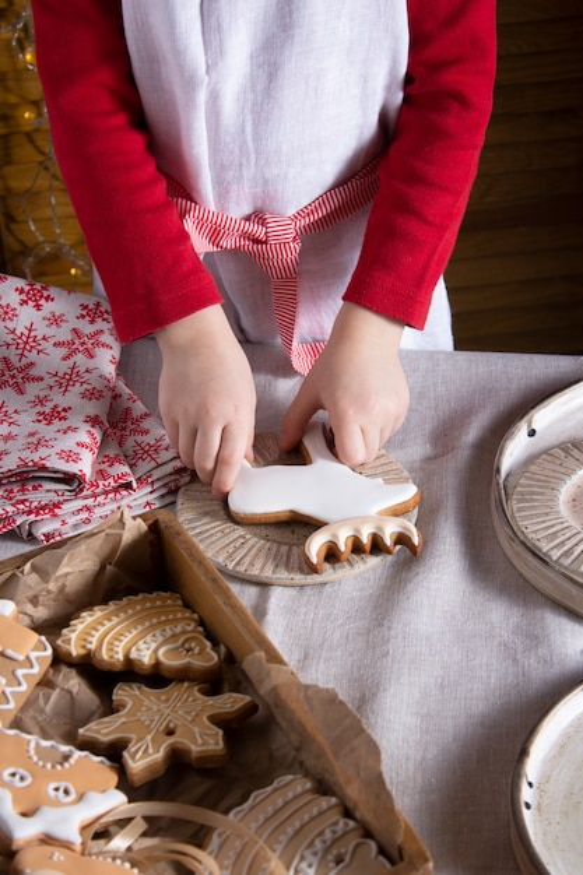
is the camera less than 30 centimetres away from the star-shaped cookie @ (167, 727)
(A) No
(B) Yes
A
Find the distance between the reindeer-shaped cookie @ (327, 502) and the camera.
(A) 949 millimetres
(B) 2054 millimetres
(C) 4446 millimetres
A
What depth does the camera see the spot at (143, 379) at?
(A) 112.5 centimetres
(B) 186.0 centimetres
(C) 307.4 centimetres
A
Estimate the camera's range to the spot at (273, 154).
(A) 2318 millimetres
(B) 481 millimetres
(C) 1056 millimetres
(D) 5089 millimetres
C
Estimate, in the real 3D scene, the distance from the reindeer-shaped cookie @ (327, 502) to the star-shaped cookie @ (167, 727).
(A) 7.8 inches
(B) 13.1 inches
A
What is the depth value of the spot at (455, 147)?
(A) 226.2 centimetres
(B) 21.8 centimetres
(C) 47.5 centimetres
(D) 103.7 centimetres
D
